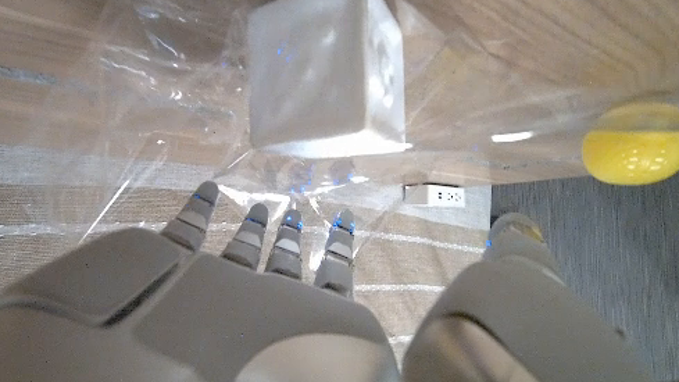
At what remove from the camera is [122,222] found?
41.6 cm

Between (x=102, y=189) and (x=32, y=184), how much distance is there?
0.241 feet

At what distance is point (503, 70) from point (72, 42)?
0.785 ft

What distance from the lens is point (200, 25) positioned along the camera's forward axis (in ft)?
0.43

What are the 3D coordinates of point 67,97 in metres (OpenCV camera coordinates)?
(-0.208, -0.066, 0.222)

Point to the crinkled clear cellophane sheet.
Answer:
[146, 95]

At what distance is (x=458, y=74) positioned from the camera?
7.76 inches

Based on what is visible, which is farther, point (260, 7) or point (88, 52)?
point (88, 52)

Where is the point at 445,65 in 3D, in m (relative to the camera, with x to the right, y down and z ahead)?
(0.060, -0.067, 0.186)

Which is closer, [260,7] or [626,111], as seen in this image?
[260,7]

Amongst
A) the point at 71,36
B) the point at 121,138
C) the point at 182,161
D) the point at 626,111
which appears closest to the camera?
the point at 71,36

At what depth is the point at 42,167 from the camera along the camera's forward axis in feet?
1.22

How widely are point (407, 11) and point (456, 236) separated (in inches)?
29.89

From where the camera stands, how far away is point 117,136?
0.32 m

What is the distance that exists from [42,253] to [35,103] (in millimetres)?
236

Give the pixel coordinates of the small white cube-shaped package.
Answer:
(325, 67)

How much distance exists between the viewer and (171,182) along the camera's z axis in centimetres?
45.6

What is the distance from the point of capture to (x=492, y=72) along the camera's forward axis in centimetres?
19.6

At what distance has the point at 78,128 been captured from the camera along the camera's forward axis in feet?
0.96
